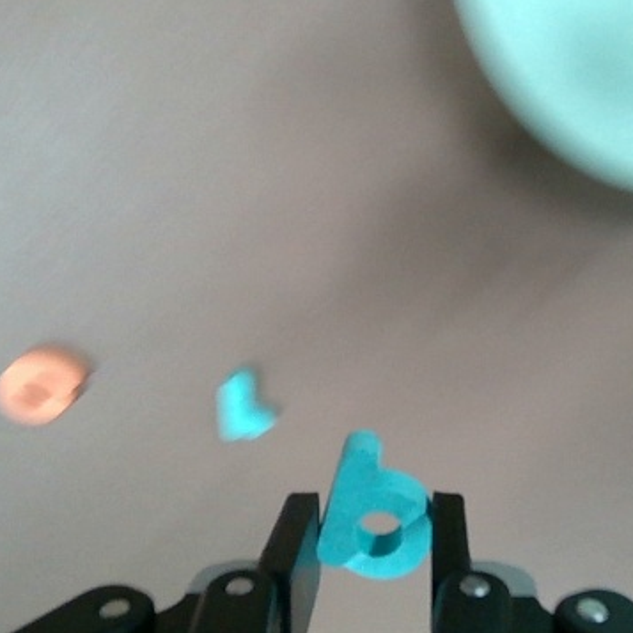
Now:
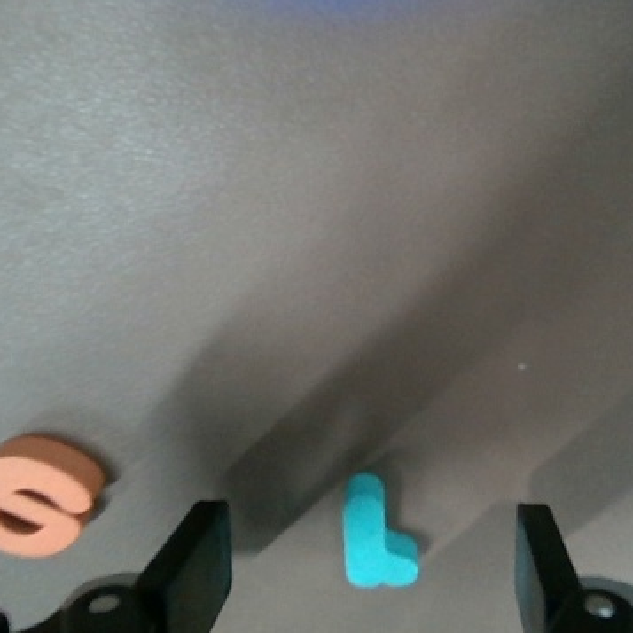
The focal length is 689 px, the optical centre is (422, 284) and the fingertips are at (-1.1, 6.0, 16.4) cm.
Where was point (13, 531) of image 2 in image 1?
[25, 407]
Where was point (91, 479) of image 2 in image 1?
[78, 373]
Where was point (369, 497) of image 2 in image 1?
[246, 380]
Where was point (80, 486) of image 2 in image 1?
[71, 378]
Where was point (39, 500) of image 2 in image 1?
[43, 388]
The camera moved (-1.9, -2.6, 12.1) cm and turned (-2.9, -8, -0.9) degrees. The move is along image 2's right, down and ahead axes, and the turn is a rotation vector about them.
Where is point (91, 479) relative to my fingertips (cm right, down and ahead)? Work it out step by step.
In image 1: (78, 373)
Lens distortion: small
With the camera's turn undone = (78, 373) rotated by (2.9, 8, 0.9) degrees = (191, 329)
Parallax in y = 329 - 479 = -150 px
Pixels from centre = 329 - 284 = 45 px
Depth = (focal length * move down - pixels from centre * move ahead) / parallax = (689 * (-2.6) - 45 * 12.1) / (-150) = (-1791.4 - 544.5) / (-150) = -2335.9 / (-150) = 15.6 cm
Right of the camera = (x - centre x) * depth / focal length = (91 - 422) * 15.6 / 689 = -7.5 cm
Down from the camera = (y - centre y) * depth / focal length = (479 - 284) * 15.6 / 689 = 4.4 cm
Offset = (right, down, depth) - fingertips = (-7.5, 4.4, 15.6) - (-1.1, 6.0, 16.4) = (-6.4, -1.6, -0.8) cm
Is that point where the fingertips would close? no
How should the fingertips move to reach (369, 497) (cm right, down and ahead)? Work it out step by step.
In image 1: (246, 380)
Lens distortion: small
With the camera's turn undone = (246, 380) rotated by (2.9, 8, 0.9) degrees = (345, 341)
Parallax in y = 341 - 497 = -156 px
Pixels from centre = 341 - 284 = 57 px
Depth = (focal length * move down - pixels from centre * move ahead) / parallax = (689 * (-2.6) - 57 * 12.1) / (-156) = (-1791.4 - 689.7) / (-156) = -2481.1 / (-156) = 15.9 cm
Right of the camera = (x - centre x) * depth / focal length = (369 - 422) * 15.9 / 689 = -1.2 cm
Down from the camera = (y - centre y) * depth / focal length = (497 - 284) * 15.9 / 689 = 4.9 cm
Offset = (right, down, depth) - fingertips = (-1.2, 4.9, 15.9) - (-1.1, 6.0, 16.4) = (-0.1, -1.1, -0.5) cm
Is that point where the fingertips would close? maybe
